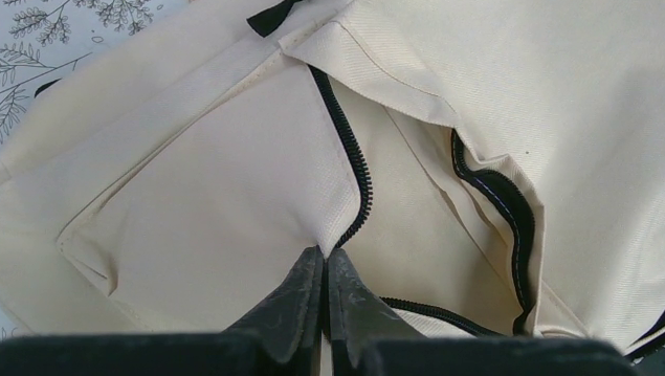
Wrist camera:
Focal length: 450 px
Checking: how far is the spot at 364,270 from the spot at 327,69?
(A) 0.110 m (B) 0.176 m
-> (A)
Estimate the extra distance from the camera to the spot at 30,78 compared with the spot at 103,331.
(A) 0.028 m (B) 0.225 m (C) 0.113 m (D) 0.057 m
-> (D)
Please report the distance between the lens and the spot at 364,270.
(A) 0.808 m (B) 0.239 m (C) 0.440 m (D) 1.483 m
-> (B)
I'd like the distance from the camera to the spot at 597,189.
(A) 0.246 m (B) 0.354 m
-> (A)
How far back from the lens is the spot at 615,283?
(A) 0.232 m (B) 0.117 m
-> (A)
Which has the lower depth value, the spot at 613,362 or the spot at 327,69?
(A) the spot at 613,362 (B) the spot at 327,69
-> (A)
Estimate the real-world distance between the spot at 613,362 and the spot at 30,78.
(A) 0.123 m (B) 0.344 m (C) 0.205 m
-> (B)
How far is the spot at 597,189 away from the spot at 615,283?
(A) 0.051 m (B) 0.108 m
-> (A)
